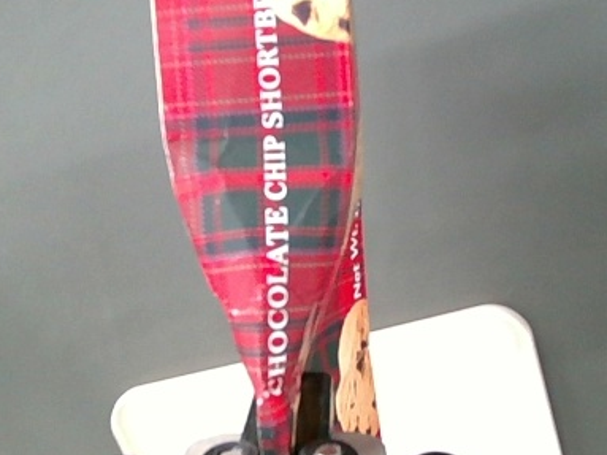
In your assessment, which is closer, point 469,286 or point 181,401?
point 469,286

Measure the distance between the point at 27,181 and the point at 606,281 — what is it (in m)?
0.473

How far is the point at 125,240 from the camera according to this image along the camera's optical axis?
20.44 inches

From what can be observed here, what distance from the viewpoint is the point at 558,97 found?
0.434m

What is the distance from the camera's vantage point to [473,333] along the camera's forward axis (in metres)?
0.495

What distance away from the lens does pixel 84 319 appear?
55.1cm

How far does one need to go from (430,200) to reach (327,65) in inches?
14.20

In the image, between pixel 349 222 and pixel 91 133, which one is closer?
pixel 349 222

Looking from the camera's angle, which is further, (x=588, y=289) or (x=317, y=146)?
(x=588, y=289)

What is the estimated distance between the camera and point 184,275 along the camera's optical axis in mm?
522

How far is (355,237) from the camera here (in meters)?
0.169

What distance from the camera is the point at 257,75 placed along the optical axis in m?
0.124

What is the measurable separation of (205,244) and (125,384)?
1.569 ft

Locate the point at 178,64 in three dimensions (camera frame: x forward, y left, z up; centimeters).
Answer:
(12.4, 2.5, 3.3)

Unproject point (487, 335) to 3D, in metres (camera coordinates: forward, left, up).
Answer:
(0.493, -0.149, -0.087)

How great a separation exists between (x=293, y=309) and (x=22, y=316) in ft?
1.628

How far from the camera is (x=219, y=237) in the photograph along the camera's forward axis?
131mm
